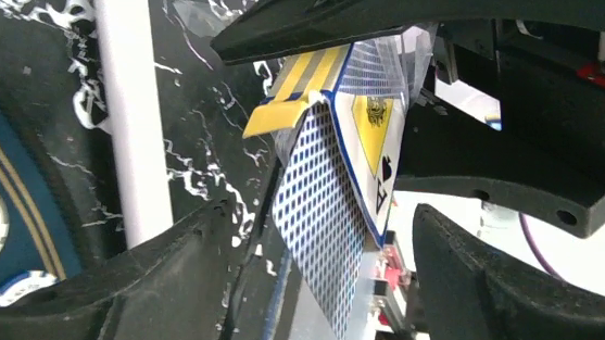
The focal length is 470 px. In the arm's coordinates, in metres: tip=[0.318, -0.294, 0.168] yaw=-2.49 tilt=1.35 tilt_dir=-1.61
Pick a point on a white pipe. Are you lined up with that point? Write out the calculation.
White pipe: pixel (151, 197)
Where the gripper would land if lowered straight down: (319, 208)
Error right in the image ~ 0.072 m, ignoring height (the point only appears left of the landing spot because of the viewpoint)
Error up in the image ~ -0.010 m, ignoring height (the point only appears above the landing spot because of the viewpoint)
Image right, in the arm's axes = (cos(yaw), sin(yaw)) = (cos(-2.49), sin(-2.49)) = (-0.795, -0.606)
Image up, in the arm's axes = (-sin(yaw), cos(yaw)) = (0.606, -0.795)
Move = error right * image right + error up * image up = 0.072 * (-0.795, -0.606) + (-0.010) * (0.606, -0.795) = (-0.063, -0.036) m
Goal = tip + move = (0.318, -0.294) + (-0.063, -0.036) = (0.255, -0.330) m
Length of the move = sqrt((-0.063)**2 + (-0.036)**2) = 0.073 m
Lined up (within 0.02 m)? 0.073 >= 0.02, so no
